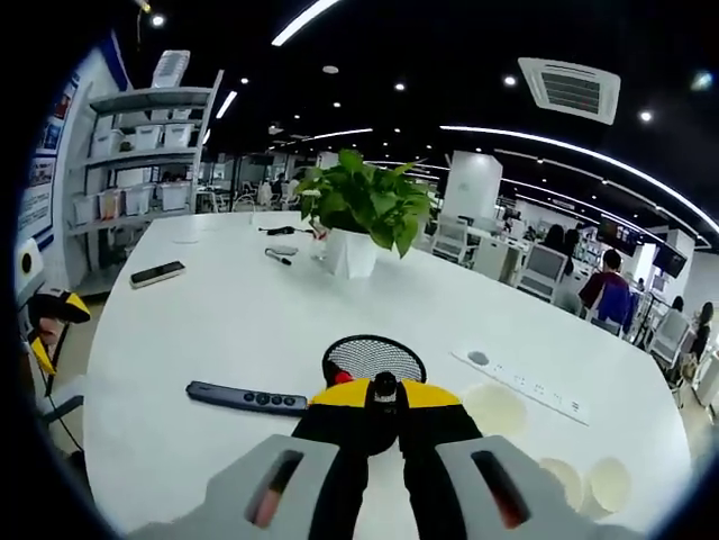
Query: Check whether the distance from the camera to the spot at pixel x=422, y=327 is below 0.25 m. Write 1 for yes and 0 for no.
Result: 0
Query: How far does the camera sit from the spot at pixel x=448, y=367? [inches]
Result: 14.9 in
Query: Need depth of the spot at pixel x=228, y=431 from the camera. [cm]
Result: 19.5 cm
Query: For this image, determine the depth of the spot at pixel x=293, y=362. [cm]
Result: 35.7 cm
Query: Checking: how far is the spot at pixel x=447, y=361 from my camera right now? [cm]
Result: 39.5 cm
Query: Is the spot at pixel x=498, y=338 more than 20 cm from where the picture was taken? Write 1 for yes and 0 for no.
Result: 1
